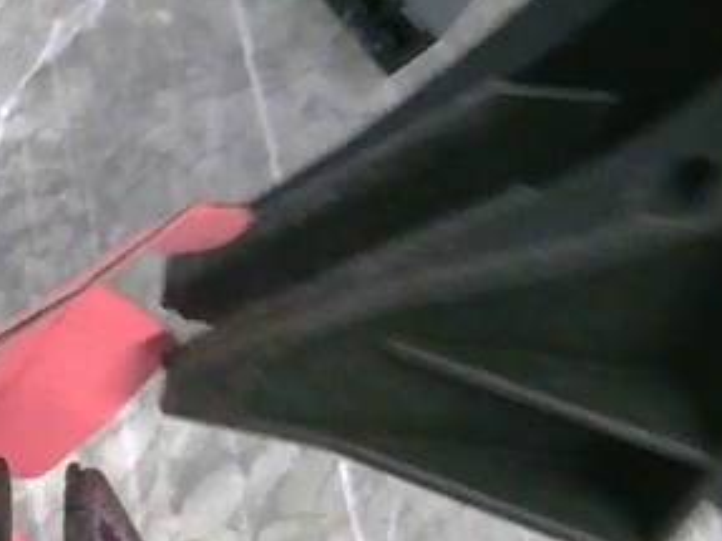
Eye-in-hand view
From the camera's point of view, which is nearer: the spot at pixel (577,491) or the spot at pixel (202,64)? The spot at pixel (577,491) is the nearer one.
Which is closer: the spot at pixel (672,222), the spot at pixel (81,127)? the spot at pixel (672,222)
How far away does the spot at pixel (345,378) sit from the point where this was shot? It's roughly 16.7cm from the lens.
Estimate the distance between the camera and the spot at pixel (149,466). Roughly 28.0cm.
Can you tell how far the spot at pixel (484,104) is from the camera? About 17.2cm from the camera.
How far is the spot at pixel (149,466) to the spot at pixel (577,491)? Close to 13.4cm.
What's the 3D distance the spot at pixel (202,64) to the spot at pixel (81,127)? It comes to 6.0cm.
